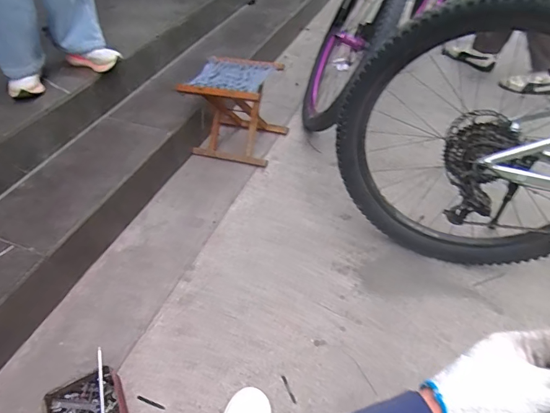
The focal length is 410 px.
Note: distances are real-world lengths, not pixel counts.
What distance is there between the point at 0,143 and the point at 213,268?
717 mm

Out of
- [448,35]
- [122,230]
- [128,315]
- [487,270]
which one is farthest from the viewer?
[122,230]

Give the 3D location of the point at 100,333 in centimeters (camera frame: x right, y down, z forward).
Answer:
(-43.4, 31.5, 100.8)

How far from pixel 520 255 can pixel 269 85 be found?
1193 mm

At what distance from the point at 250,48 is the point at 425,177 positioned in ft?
3.484

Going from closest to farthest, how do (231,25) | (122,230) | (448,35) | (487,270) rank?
(448,35) < (487,270) < (122,230) < (231,25)

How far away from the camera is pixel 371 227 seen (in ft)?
4.091

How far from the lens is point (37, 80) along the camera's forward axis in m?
1.274

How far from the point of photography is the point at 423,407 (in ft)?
1.034

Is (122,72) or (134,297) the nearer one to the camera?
(134,297)

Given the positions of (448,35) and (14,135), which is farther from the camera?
(14,135)

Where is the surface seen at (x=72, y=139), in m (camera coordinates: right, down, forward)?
(-0.683, -0.226, 1.362)

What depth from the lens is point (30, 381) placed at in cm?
95.5

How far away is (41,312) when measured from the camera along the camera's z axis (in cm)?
105.7

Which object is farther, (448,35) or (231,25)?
(231,25)

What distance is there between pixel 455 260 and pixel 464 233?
0.267 feet

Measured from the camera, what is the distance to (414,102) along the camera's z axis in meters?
1.729

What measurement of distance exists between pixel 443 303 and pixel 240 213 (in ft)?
2.118

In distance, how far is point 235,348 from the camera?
1.001 m

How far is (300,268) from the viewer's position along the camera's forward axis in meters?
1.160

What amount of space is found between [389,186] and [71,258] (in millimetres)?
891

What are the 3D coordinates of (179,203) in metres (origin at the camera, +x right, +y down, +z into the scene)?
(-0.321, -0.009, 1.365)

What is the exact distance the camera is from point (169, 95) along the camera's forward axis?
1688 mm
